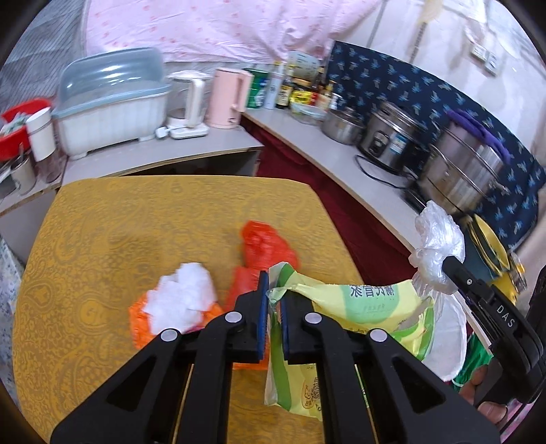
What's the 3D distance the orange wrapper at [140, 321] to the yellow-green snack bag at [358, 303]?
0.259 m
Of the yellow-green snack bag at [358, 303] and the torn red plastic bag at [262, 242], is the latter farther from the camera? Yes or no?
Yes
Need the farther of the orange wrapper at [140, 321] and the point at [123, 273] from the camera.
The point at [123, 273]
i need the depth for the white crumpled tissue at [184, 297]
0.238 m
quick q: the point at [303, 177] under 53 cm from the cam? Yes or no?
No
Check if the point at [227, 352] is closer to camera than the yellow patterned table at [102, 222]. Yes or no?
Yes
